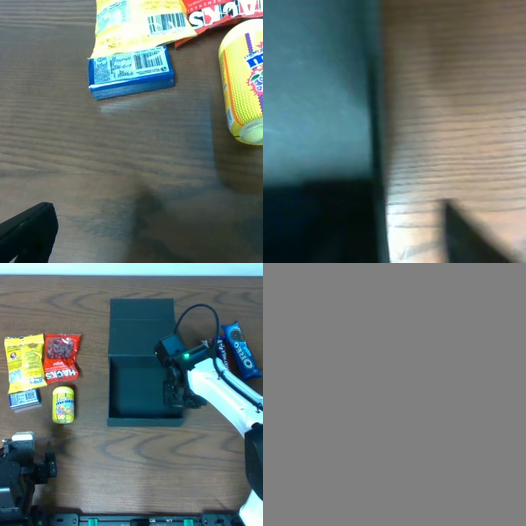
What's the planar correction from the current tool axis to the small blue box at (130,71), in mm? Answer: left: 29 / up: 27
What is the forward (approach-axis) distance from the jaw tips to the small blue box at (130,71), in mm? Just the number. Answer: 146
